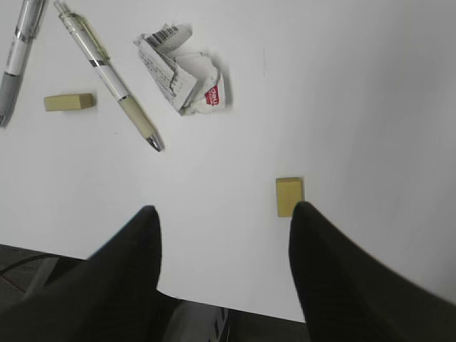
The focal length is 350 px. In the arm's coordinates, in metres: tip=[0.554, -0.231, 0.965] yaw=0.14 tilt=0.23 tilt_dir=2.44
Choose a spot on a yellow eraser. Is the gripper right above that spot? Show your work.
Yellow eraser: at (288, 188)
Spot straight below the gripper: (254, 132)
Offset right in the picture ~ 0.031 m
Offset up in the picture ~ -0.045 m
Picture right, in the arm's axes = (cos(yaw), sin(yaw)) = (cos(0.14), sin(0.14)) = (0.990, 0.140)
Picture up, in the arm's axes = (-sin(yaw), cos(yaw)) = (-0.140, 0.990)
Move = offset right * picture right + offset up * picture up = 0.031 * (0.990, 0.140) + (-0.045) * (-0.140, 0.990) = (0.037, -0.040) m
Goal = tip + move = (0.554, -0.231) + (0.037, -0.040) = (0.591, -0.271) m
Distance to move = sqrt(0.037**2 + (-0.040)**2) = 0.054 m
Lined up (within 0.02 m)? 0.054 >= 0.02, so no
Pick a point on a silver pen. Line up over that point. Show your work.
Silver pen: at (10, 96)
Spot straight below the gripper: (254, 132)
Offset right in the picture ~ -0.215 m
Offset up in the picture ~ 0.027 m
Picture right, in the arm's axes = (cos(yaw), sin(yaw)) = (cos(0.14), sin(0.14)) = (0.990, 0.140)
Picture up, in the arm's axes = (-sin(yaw), cos(yaw)) = (-0.140, 0.990)
Move = offset right * picture right + offset up * picture up = -0.215 * (0.990, 0.140) + 0.027 * (-0.140, 0.990) = (-0.217, -0.003) m
Goal = tip + move = (0.554, -0.231) + (-0.217, -0.003) = (0.337, -0.234) m
Distance to move = sqrt((-0.217)**2 + (-0.003)**2) = 0.217 m
Lined up before moving (within 0.02 m)? 0.217 >= 0.02, so no
